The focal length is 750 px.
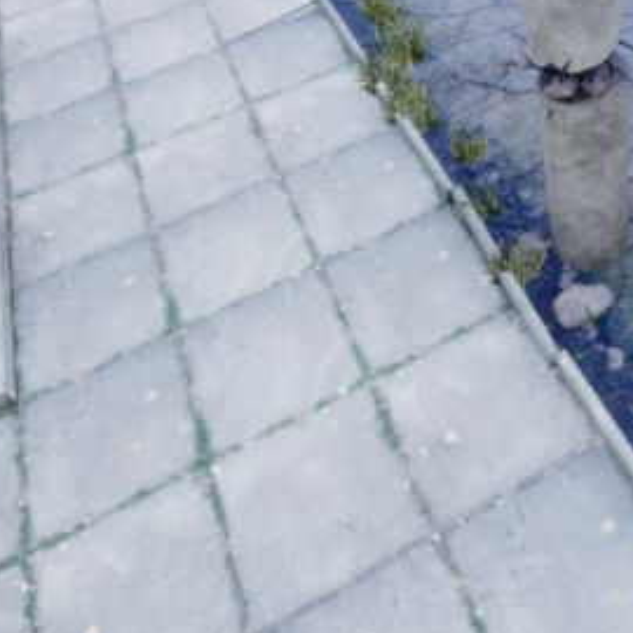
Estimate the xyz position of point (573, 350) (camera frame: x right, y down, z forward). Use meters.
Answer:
(1.52, 0.20, 4.34)

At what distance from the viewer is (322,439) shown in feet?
15.0

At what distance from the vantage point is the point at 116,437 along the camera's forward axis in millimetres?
5044

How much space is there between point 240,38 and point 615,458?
17.1 ft

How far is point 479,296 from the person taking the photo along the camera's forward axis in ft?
15.6

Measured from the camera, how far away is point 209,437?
4837mm

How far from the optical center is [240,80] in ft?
22.1

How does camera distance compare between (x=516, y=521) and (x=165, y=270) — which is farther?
(x=165, y=270)

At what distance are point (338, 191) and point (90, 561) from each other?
2.72 meters

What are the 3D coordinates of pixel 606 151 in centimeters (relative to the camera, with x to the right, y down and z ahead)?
(155, -88, 374)

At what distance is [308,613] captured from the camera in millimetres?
4109

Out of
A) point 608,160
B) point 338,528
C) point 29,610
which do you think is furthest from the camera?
point 29,610

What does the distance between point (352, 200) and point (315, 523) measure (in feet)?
7.48

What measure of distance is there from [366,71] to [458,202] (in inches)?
62.0

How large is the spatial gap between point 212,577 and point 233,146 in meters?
3.29

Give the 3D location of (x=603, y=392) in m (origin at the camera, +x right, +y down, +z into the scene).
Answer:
(1.63, 0.43, 4.15)

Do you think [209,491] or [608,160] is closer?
[608,160]

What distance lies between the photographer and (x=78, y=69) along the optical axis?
753 cm

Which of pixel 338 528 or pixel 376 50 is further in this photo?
pixel 376 50

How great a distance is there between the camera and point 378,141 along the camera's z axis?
5808 mm

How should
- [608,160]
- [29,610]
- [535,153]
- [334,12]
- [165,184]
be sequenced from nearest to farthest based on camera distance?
[608,160] < [29,610] < [535,153] < [165,184] < [334,12]

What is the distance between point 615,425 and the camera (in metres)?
3.89

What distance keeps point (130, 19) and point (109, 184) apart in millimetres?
2417
